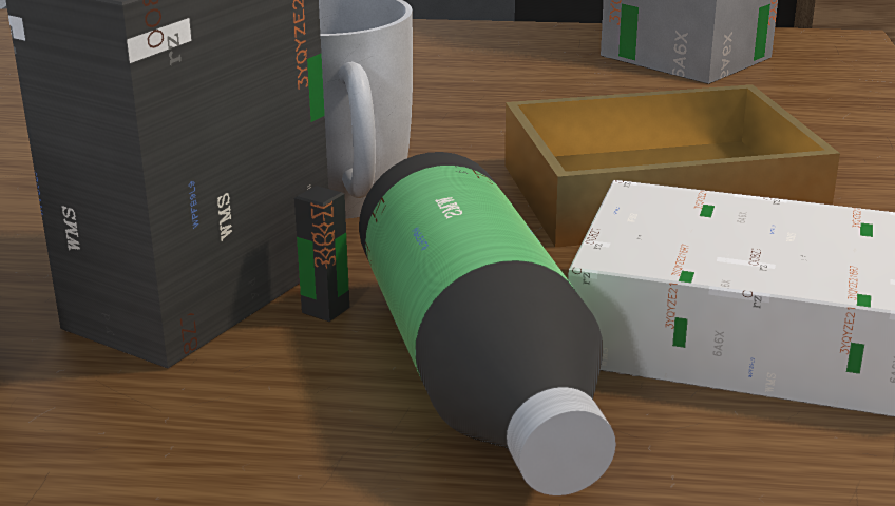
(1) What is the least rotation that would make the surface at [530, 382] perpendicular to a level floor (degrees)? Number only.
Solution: 55
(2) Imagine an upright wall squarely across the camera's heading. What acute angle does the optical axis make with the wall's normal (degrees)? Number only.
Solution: 27
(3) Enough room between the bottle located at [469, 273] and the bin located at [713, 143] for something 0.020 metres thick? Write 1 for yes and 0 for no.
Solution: 1
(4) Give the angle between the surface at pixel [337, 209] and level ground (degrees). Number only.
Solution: 90
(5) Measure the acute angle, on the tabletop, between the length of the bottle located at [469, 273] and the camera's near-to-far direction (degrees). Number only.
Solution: 14
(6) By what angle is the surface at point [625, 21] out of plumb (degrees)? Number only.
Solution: 0
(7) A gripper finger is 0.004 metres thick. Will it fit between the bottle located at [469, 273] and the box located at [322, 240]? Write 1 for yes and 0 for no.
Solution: 1
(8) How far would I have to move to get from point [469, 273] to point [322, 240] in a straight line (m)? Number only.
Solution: 0.093
